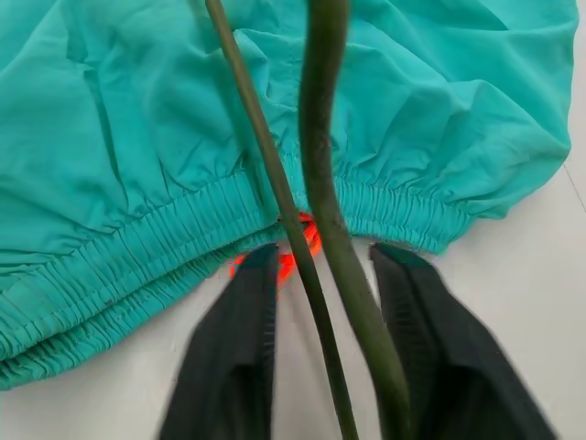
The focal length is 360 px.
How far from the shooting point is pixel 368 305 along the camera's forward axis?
7.5cm

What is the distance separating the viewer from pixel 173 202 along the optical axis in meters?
0.117

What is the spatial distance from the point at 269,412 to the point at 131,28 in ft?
0.378

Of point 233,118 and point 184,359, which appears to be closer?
point 184,359

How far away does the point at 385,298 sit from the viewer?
0.268ft

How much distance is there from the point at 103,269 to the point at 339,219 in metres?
0.077

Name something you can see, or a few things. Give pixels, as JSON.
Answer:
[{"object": "orange tag", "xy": [290, 260]}]

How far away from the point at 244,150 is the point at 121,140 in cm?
3.9

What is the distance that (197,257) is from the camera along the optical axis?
123 mm

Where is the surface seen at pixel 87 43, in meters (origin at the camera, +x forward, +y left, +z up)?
(0.115, 0.065, 0.057)

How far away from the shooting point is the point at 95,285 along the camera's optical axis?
110mm

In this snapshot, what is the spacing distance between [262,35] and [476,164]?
98 mm

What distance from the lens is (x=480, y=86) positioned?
6.10 inches

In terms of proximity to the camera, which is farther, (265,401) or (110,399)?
(110,399)

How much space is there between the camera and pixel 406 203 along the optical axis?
14.2 cm

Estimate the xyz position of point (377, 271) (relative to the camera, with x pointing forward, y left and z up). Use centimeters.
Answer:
(8.7, -2.1, -1.2)

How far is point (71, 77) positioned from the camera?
0.110 meters
